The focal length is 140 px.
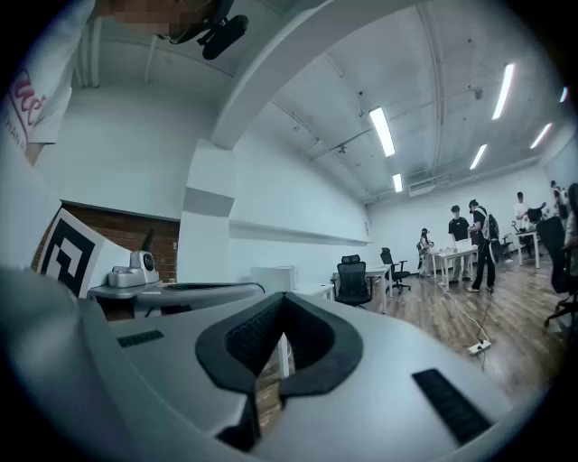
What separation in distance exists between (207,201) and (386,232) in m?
5.585

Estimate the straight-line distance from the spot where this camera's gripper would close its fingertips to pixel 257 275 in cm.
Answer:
123.6

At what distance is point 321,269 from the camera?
7.809 ft

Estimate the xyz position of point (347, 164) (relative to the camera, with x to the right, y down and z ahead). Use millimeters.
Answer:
(1479, -1575, 3094)

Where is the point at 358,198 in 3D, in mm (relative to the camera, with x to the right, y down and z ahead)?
(2537, -1033, 4594)

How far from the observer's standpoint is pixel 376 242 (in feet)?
15.446

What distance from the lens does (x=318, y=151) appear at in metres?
2.449

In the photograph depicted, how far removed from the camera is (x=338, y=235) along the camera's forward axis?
2.788 meters

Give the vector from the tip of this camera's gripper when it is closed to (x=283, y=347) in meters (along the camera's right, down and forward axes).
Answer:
(-0.033, 0.889, 0.752)

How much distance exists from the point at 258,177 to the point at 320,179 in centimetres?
160.9

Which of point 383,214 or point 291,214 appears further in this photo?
point 383,214

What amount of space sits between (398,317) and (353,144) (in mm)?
3323

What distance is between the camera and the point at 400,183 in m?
3.050

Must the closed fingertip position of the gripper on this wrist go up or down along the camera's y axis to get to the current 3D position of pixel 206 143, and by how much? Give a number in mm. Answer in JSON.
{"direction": "up", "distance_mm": 810}

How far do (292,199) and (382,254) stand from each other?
2952 mm

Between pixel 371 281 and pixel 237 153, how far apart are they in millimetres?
2501

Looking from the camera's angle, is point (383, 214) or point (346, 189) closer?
point (346, 189)

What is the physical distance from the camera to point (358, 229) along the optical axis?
154.10 inches

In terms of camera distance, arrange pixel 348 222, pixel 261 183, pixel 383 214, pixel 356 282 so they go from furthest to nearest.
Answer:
pixel 383 214, pixel 348 222, pixel 356 282, pixel 261 183

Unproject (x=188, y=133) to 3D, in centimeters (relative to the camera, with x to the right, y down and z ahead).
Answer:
(-103.4, -97.6, 105.3)

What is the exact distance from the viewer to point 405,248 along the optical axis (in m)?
3.928

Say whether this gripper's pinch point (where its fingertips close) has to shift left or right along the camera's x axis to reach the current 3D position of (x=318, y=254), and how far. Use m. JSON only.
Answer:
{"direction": "right", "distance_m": 0.546}

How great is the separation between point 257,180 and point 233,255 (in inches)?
36.37

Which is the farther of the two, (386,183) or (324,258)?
(386,183)

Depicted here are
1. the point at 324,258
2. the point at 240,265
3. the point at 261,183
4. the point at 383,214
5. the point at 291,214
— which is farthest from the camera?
the point at 383,214

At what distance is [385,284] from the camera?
6.302 feet

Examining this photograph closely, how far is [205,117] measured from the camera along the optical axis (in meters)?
1.203
